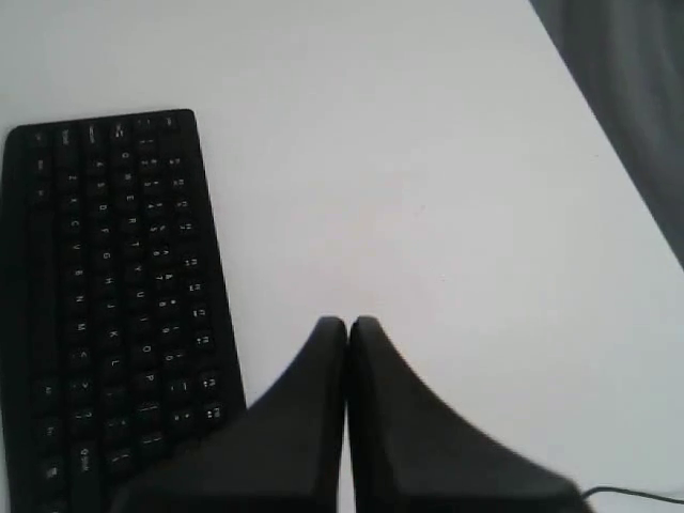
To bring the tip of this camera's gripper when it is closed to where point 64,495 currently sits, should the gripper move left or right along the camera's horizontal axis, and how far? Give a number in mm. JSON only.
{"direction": "left", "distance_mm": 160}

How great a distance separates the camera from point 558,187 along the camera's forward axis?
49.7 centimetres

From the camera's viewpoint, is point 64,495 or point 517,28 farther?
point 517,28

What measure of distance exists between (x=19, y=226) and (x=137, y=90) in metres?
0.152

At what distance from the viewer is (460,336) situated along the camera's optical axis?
1.365ft

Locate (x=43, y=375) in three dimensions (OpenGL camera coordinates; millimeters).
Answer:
(-184, -87, -329)

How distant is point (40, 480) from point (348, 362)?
0.295 metres

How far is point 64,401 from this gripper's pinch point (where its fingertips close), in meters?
0.275

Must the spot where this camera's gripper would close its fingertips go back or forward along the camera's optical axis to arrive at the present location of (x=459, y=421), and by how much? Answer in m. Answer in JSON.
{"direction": "back", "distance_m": 0.046}

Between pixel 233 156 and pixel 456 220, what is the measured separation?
200mm

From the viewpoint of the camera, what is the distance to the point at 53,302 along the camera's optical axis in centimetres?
34.8

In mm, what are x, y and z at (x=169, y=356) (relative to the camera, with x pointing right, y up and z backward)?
(-112, -79, -345)

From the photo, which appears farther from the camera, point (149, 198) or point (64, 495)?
point (149, 198)

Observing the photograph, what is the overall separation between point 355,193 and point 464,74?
189 mm

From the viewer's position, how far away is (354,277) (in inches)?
16.54

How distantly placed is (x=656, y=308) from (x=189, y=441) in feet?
1.297

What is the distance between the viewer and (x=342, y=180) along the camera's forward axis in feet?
1.494

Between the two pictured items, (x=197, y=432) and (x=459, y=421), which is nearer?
(x=459, y=421)

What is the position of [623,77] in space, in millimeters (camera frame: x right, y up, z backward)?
(502, 280, -947)

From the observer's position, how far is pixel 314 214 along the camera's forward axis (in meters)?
0.436

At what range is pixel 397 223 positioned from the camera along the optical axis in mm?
448

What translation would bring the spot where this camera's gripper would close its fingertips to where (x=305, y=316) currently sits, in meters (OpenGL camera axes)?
(-0.029, -0.029, -0.279)

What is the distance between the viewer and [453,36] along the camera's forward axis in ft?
1.822

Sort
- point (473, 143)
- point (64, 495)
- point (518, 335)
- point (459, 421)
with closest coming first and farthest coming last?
1. point (459, 421)
2. point (64, 495)
3. point (518, 335)
4. point (473, 143)

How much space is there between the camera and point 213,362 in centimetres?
34.9

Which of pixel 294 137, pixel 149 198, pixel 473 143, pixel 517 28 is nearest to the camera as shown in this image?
pixel 149 198

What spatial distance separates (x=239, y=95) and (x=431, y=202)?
194 mm
